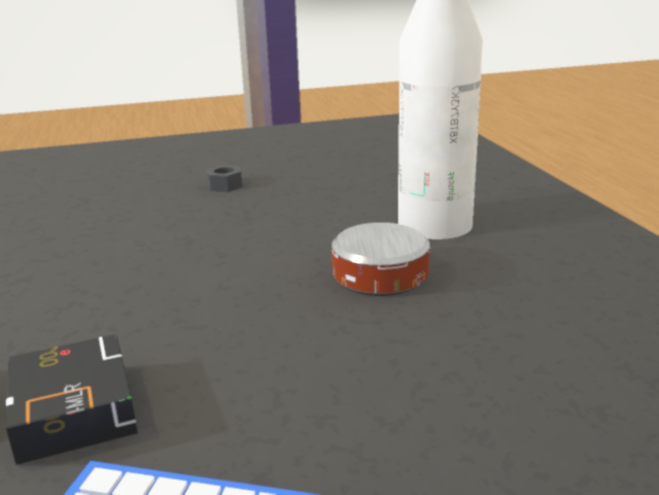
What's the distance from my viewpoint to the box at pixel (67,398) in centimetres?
Estimated at 42.6 cm.
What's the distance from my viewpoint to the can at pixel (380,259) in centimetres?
Estimated at 57.6 cm.
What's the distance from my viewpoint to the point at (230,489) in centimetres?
Estimated at 36.8 cm.
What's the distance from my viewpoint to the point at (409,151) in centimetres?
Estimated at 67.3 cm.
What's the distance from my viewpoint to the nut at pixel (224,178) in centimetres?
Estimated at 83.3 cm.
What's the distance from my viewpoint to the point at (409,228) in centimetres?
Estimated at 63.2 cm.
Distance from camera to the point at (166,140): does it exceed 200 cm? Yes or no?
No.
